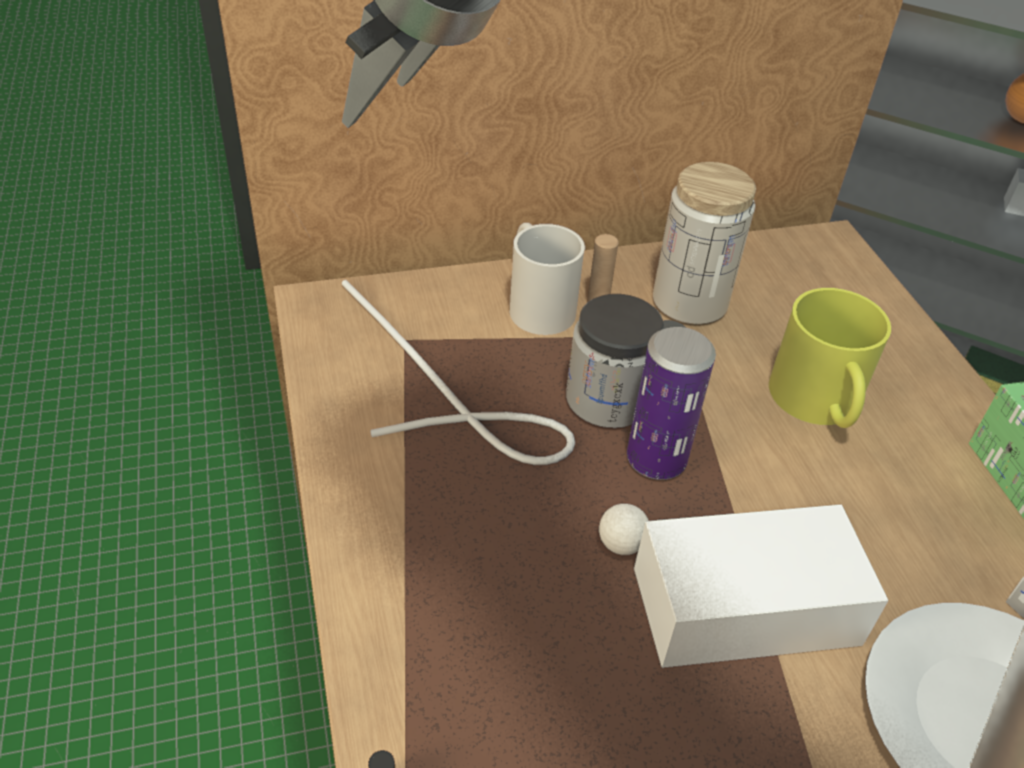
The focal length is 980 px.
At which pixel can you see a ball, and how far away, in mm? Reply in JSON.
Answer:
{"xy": [622, 528], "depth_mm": 754}

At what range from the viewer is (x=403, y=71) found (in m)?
0.538

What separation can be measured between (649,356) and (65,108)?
7.951 ft

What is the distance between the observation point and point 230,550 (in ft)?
5.410

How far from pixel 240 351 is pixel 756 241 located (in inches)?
48.43

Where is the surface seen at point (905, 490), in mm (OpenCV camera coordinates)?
(341, 92, 845)

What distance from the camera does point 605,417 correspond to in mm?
865

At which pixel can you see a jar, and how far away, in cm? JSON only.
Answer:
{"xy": [610, 358], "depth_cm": 82.2}

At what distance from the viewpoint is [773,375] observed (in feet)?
3.003

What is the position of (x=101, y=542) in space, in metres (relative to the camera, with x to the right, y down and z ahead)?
(-0.693, 0.268, 1.648)

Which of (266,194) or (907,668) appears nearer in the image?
(907,668)

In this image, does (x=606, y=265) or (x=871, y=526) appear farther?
(x=606, y=265)

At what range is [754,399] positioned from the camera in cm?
91.7

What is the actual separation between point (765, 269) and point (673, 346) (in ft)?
1.151

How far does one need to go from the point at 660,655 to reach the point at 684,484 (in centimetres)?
17.2

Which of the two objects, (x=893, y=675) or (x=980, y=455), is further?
(x=980, y=455)

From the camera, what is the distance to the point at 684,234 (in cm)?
92.1

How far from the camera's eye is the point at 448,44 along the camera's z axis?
0.450 m

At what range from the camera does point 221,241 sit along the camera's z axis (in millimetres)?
2264
